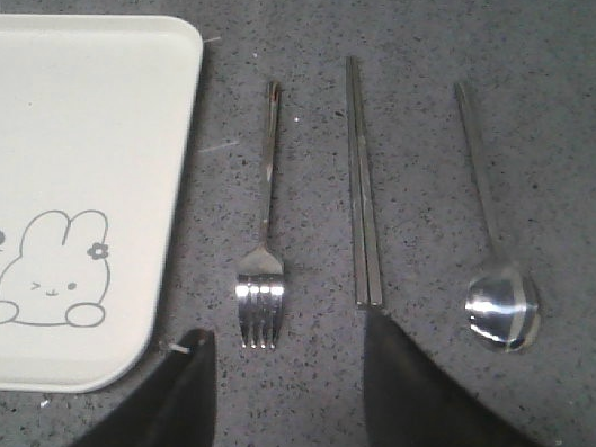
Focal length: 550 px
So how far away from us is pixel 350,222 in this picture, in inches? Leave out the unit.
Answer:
12.6
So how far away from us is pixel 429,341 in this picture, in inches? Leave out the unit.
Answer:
11.1
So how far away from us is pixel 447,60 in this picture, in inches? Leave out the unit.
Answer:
15.2
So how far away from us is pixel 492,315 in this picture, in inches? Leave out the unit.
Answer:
11.3
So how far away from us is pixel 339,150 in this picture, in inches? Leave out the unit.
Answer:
13.6
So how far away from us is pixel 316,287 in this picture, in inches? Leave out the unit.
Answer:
11.8
